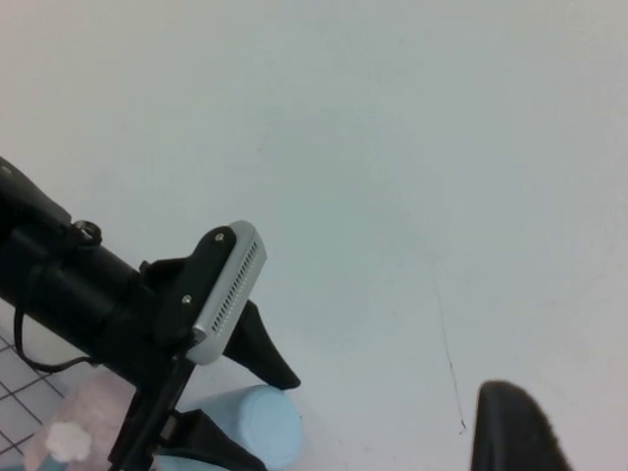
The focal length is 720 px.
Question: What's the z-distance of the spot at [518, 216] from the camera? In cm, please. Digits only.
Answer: 44

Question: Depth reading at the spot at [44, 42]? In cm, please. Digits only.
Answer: 57

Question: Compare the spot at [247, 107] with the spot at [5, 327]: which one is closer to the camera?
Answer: spot at [247, 107]

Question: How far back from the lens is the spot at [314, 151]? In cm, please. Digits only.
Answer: 49

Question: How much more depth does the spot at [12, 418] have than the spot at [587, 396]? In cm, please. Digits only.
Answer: 13

